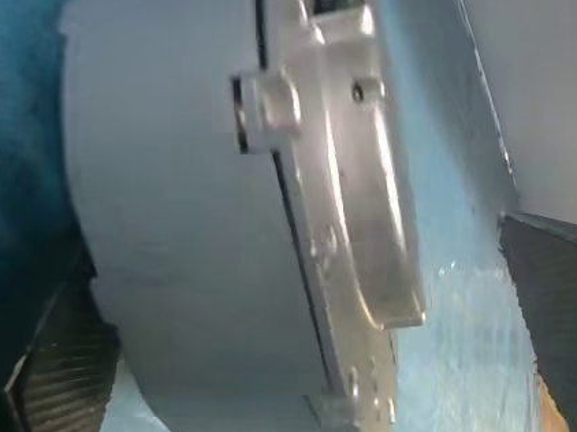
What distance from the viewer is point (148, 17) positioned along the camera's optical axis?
0.219 feet

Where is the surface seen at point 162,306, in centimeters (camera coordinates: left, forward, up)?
(1.6, 7.0, -1.2)

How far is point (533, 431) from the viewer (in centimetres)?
44.1

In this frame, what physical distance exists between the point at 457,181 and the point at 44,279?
0.325 metres

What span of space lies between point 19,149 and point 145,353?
38 millimetres

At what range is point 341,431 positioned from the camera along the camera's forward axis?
7.4 centimetres

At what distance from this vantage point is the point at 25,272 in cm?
7.4

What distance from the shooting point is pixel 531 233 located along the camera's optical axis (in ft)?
0.311

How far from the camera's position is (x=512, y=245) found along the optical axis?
4.09 inches

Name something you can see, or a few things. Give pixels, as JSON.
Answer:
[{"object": "lid", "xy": [345, 177]}]

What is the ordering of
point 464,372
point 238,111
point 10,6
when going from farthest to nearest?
point 464,372, point 10,6, point 238,111

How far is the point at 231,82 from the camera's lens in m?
0.061

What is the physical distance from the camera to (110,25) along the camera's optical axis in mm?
69

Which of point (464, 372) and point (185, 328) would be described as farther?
point (464, 372)

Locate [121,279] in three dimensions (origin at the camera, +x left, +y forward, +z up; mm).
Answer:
(22, 70, -8)

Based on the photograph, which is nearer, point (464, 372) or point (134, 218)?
point (134, 218)
